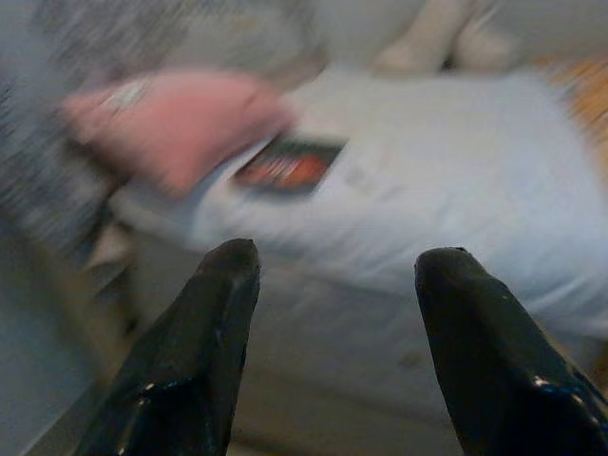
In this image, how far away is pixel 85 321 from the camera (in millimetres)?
760

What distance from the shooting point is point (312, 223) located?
1.750 ft

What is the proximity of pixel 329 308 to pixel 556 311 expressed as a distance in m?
0.284

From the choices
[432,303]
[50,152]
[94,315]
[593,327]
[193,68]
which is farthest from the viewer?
[193,68]

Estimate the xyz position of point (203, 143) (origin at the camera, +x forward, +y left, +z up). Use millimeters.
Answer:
(620, 165, 144)

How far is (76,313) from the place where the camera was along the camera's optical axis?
2.464ft

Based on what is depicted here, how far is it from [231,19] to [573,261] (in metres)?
0.974

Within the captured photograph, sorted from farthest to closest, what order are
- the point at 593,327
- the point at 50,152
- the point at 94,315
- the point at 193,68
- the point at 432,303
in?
the point at 193,68
the point at 94,315
the point at 50,152
the point at 593,327
the point at 432,303

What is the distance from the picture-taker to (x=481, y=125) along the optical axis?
0.819 m

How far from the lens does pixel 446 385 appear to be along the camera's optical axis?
0.276ft

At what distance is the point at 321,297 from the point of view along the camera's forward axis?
0.541m

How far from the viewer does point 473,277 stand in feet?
0.258

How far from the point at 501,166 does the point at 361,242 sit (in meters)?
0.300

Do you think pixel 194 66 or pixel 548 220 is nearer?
pixel 548 220

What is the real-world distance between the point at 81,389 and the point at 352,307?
2.407ft

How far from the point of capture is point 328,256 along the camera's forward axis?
20.55 inches

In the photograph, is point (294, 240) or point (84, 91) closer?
point (294, 240)

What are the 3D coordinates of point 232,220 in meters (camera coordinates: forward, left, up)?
(0.557, 0.106, 0.017)

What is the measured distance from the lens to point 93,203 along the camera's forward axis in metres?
0.602

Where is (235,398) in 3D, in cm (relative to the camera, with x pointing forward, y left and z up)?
(7.8, 1.4, -3.4)

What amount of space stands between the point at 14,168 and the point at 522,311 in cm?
66.6

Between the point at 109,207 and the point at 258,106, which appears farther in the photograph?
the point at 258,106

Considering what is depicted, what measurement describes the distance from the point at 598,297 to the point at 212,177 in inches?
21.37
